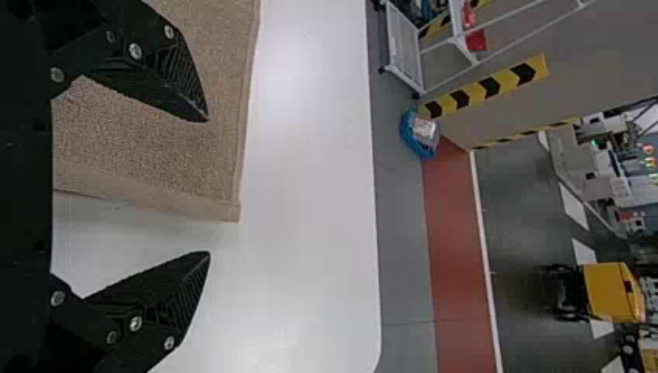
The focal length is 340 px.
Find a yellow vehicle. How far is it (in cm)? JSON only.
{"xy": [596, 289], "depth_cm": 353.6}
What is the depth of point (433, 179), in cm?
235.0
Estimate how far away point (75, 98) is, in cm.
20.8
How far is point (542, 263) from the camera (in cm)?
391.7
